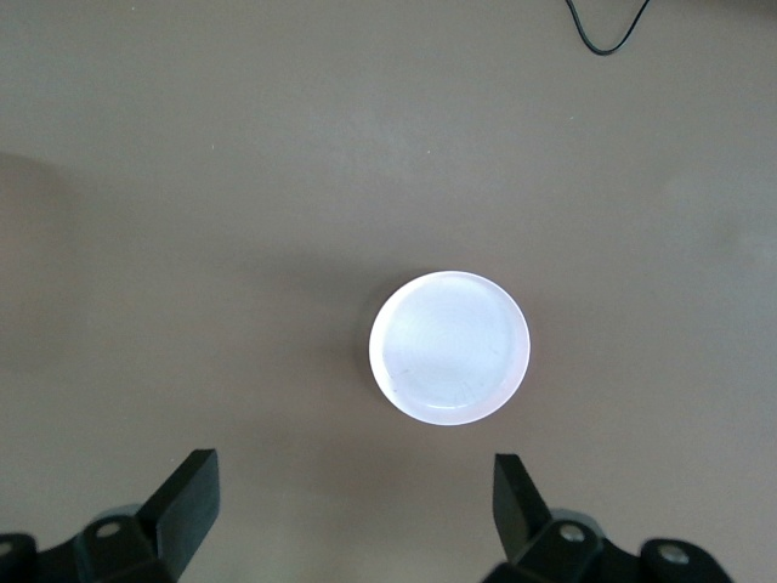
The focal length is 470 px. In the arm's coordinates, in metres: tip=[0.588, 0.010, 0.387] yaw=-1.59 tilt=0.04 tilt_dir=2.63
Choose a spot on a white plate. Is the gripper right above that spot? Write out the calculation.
White plate: at (449, 346)
Spot straight below the gripper: (385, 292)
Error right in the image ≈ 0.074 m
Error up in the image ≈ -0.065 m
Image right, in the arm's axes = (cos(yaw), sin(yaw)) = (cos(-1.59), sin(-1.59)) = (-0.019, -1.000)
Image up, in the arm's axes = (-sin(yaw), cos(yaw)) = (1.000, -0.019)
Move = error right × image right + error up × image up = 0.074 × (-0.019, -1.000) + (-0.065) × (1.000, -0.019) = (-0.066, -0.073) m
Goal = tip + move = (0.588, 0.010) + (-0.066, -0.073) = (0.522, -0.063) m
Distance to move = √((-0.066)² + (-0.073)²) = 0.098 m
Lined up (within 0.02 m)? 0.098 ≥ 0.02, so no
